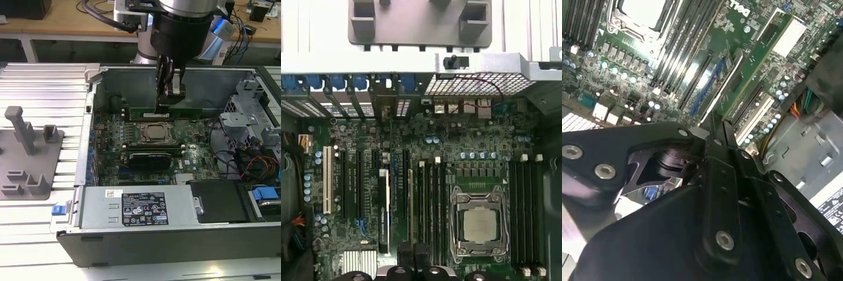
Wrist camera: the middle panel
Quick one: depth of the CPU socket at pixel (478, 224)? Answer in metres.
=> 0.331 m
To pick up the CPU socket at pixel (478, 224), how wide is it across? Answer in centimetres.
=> 7.3 cm
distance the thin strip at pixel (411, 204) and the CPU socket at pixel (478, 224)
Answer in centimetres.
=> 9.2 cm
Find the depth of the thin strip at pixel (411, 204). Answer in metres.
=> 0.335 m
